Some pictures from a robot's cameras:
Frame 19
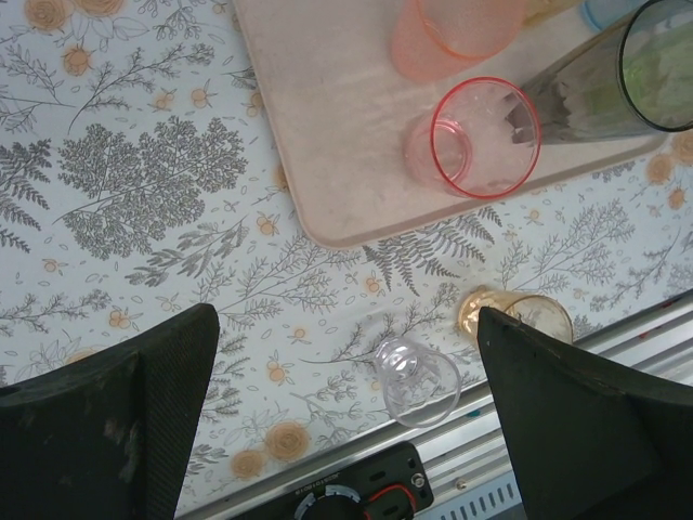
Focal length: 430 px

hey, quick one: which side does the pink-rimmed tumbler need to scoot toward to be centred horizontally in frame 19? Left
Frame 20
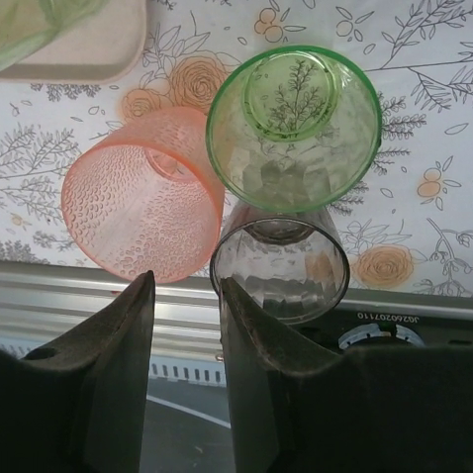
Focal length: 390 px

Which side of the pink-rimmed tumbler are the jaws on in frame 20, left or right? Right
